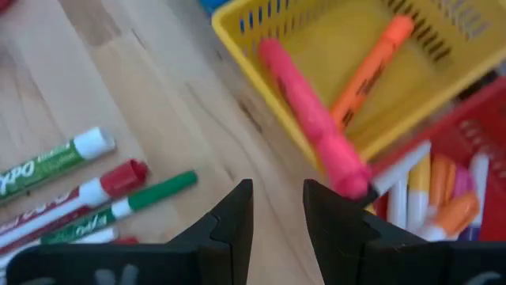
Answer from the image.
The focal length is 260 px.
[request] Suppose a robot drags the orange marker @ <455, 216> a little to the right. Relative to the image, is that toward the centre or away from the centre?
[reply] away from the centre
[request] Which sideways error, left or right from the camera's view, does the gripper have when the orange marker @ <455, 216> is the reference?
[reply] left
